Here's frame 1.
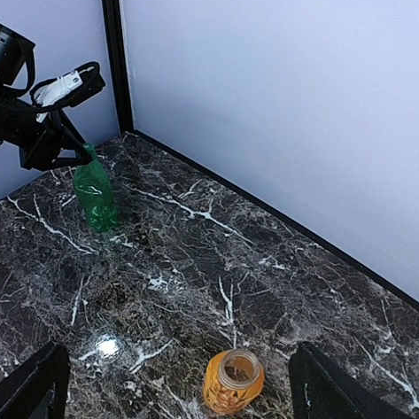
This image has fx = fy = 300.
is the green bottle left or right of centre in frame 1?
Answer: left
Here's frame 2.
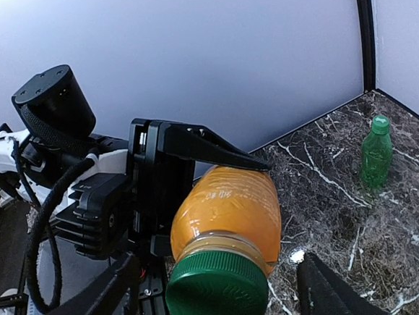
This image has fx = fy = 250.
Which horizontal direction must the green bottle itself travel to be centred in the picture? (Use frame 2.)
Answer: left
